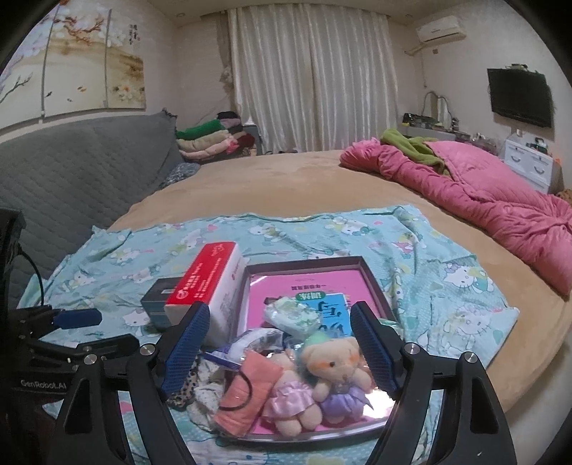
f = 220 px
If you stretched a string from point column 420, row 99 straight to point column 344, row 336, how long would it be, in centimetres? The segment joining point column 420, row 99 and point column 344, row 336 has a length of 364 cm.
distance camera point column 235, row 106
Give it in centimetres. Looking through the camera, point column 235, row 106 is about 238 cm away.
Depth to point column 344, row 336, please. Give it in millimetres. Measured from the camera, point column 344, row 336 is 289 mm away.
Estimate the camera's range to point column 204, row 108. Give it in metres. The distance from the camera to point column 204, row 108 is 2.32 m.
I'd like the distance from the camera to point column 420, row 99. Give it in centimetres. The distance between the lens and point column 420, row 99 is 228 cm.
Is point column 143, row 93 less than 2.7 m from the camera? Yes
